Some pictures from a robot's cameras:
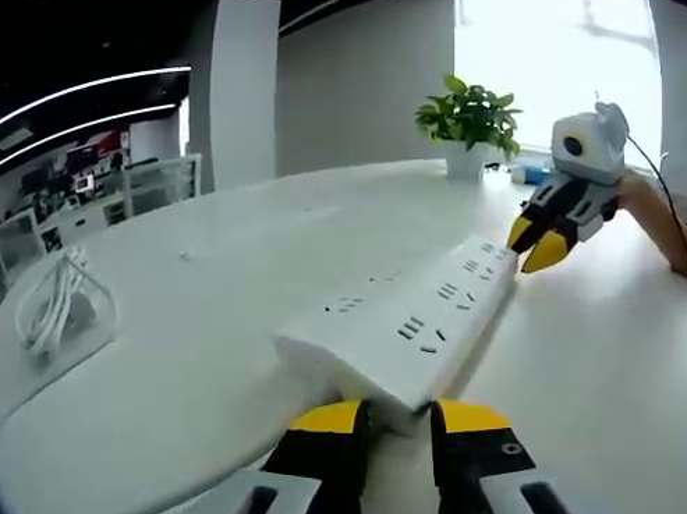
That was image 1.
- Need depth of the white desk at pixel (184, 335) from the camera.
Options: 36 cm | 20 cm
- 20 cm
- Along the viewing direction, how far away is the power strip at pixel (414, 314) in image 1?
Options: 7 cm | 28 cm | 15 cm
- 15 cm
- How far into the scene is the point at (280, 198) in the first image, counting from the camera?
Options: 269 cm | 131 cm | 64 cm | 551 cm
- 64 cm
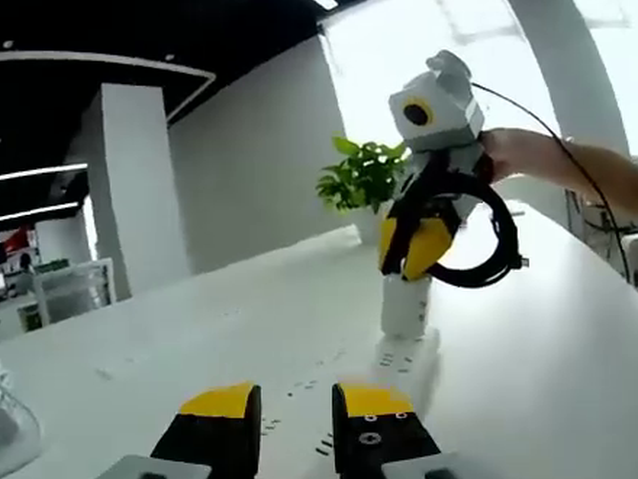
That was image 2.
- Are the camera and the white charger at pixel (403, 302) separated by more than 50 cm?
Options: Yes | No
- No
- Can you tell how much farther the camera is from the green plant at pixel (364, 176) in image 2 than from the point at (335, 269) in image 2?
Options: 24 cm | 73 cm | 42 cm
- 24 cm
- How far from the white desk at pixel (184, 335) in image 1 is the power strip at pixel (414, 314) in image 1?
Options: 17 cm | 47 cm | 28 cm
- 17 cm
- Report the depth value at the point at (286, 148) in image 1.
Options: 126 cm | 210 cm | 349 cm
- 349 cm
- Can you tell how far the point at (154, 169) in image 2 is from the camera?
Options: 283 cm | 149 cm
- 283 cm
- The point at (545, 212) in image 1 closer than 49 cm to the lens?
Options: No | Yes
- Yes
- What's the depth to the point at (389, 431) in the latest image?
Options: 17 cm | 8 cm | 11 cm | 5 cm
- 8 cm
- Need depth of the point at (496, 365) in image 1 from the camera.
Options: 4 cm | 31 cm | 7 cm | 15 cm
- 15 cm
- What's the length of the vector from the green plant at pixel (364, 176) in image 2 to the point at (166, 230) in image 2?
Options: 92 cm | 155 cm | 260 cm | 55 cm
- 260 cm
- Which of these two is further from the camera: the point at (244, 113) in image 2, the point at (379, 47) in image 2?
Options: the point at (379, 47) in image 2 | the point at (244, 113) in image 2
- the point at (244, 113) in image 2
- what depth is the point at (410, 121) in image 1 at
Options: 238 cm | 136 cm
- 238 cm
